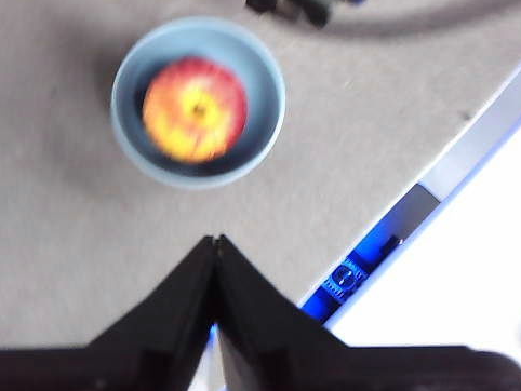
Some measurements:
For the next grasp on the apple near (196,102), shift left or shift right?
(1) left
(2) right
(1) left
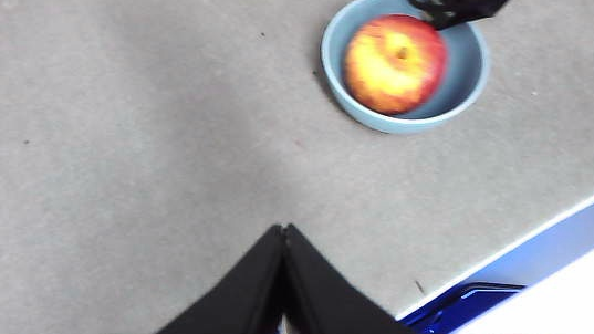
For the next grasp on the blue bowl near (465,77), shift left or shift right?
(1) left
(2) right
(2) right
